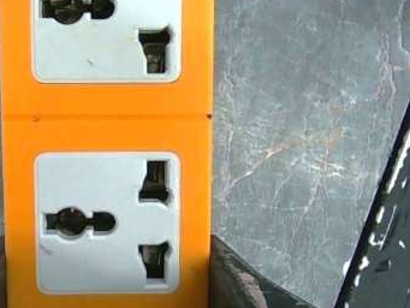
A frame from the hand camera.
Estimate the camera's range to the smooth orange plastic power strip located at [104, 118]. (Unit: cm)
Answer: Roughly 11.5 cm.
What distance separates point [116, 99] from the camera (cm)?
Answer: Maybe 11.5 cm.
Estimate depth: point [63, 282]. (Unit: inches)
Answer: I'd say 4.6 in.
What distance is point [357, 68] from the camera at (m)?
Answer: About 0.363 m from the camera.
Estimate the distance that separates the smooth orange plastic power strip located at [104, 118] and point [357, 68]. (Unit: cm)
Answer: About 28.0 cm apart.
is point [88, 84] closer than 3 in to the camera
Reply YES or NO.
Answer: NO.
